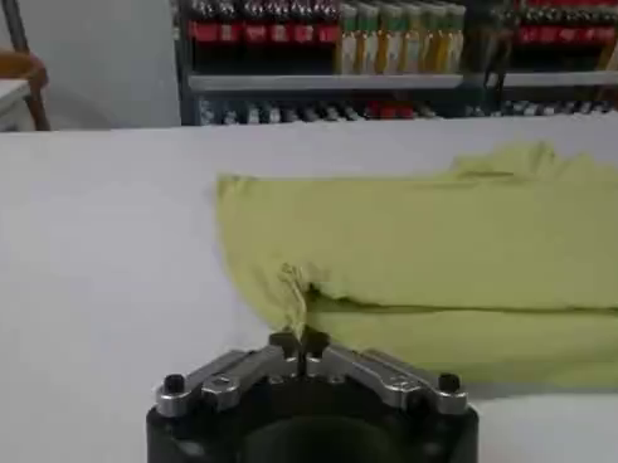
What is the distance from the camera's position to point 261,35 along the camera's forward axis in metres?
1.229

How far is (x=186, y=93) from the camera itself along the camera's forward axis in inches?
45.51

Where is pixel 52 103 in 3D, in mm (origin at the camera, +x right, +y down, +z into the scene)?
(-1093, -544, 1675)

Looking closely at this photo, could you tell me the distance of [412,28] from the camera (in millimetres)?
1336

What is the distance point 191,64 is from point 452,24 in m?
0.834

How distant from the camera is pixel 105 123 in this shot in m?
1.767

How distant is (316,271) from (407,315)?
7.0 cm

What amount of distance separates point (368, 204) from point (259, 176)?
0.408 feet

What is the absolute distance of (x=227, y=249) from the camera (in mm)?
325

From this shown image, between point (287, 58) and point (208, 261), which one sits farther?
point (287, 58)

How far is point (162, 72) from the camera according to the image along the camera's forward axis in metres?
1.705

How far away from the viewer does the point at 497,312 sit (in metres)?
0.273

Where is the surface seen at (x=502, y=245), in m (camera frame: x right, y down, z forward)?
(0.159, 0.012, 0.356)

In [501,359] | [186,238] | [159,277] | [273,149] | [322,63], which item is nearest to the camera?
[501,359]

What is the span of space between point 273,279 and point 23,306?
16.6cm

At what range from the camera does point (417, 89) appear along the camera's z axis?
1.633m

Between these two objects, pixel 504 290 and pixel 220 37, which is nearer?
pixel 504 290

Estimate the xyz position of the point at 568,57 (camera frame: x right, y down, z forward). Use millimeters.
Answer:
(902, -609, 1535)

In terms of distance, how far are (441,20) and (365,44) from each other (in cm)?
25.3

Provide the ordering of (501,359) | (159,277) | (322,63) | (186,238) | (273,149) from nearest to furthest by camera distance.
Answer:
(501,359) → (159,277) → (186,238) → (273,149) → (322,63)

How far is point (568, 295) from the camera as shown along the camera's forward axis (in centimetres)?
30.4

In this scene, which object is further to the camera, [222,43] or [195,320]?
[222,43]

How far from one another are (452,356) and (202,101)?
1464 mm
